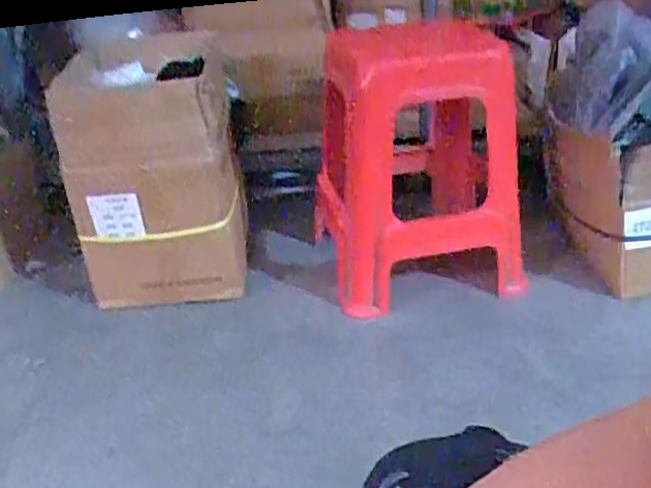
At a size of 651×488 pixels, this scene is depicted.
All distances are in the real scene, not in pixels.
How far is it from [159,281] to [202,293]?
0.106 m

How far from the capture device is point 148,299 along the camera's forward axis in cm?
168.6

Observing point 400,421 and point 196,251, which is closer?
point 400,421

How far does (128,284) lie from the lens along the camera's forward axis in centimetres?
167.0

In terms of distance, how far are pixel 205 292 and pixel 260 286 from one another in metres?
0.137

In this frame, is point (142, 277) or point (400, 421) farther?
point (142, 277)

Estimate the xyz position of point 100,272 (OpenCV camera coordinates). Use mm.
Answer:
(-535, 68, 1654)

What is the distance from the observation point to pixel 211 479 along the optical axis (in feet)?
3.890

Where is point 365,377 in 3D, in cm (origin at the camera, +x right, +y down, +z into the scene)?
(6.6, 22.3, 115.5)

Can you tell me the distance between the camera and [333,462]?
112.7cm

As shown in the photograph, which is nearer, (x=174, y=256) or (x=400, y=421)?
(x=400, y=421)

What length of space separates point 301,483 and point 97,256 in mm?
787

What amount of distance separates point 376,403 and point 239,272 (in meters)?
0.651

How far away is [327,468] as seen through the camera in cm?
112.7

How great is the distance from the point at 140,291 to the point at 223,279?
20.3cm

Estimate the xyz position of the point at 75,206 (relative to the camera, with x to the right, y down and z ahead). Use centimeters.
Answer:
(-56.3, -8.5, 156.5)

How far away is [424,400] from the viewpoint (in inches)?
45.52

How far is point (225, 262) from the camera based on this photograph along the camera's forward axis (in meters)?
1.655

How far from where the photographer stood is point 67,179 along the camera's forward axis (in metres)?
1.540

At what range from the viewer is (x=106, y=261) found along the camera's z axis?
1.638 metres

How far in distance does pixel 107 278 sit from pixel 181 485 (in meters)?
0.636
